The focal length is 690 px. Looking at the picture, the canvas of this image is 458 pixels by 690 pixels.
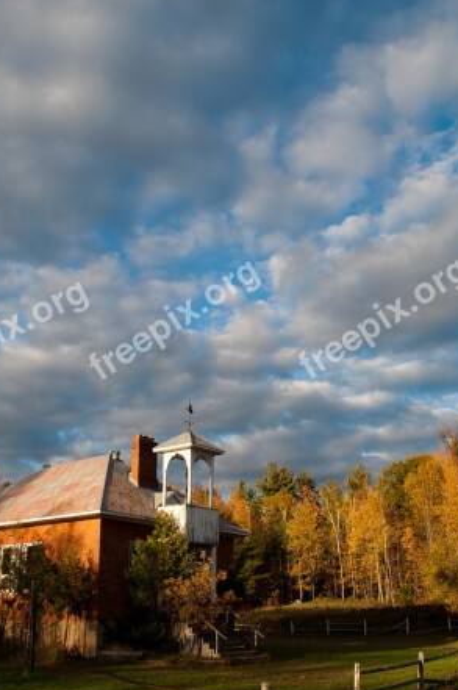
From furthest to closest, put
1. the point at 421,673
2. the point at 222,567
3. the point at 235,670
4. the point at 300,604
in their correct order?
1. the point at 300,604
2. the point at 222,567
3. the point at 235,670
4. the point at 421,673

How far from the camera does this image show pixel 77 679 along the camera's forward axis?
664 inches

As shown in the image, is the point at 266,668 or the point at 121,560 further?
the point at 121,560

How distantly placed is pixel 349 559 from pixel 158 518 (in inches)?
1695

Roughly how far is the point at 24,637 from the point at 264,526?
4525 centimetres

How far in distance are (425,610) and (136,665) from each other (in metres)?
25.8

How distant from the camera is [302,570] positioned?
6143 centimetres

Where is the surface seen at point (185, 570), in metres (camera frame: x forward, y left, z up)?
(23.53, 1.52, -7.86)

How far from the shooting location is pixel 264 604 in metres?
60.2

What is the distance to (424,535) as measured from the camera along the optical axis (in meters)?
64.3

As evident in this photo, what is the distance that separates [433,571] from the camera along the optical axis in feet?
138

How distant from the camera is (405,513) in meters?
67.9

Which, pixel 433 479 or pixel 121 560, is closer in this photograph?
pixel 121 560

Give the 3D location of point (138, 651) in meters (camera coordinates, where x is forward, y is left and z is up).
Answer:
(21.64, 2.92, -9.90)

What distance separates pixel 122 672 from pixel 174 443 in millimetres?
9539

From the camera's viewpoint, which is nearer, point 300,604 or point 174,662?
point 174,662

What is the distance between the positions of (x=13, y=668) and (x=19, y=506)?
962 cm

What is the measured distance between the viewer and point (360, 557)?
6351 cm

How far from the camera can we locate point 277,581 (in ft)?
207

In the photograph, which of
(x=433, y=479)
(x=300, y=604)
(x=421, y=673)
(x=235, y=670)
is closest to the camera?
(x=421, y=673)

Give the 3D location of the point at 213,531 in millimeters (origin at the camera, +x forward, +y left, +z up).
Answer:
(26562, 612, -7318)

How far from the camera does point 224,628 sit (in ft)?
82.7

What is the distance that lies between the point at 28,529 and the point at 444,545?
29094 millimetres
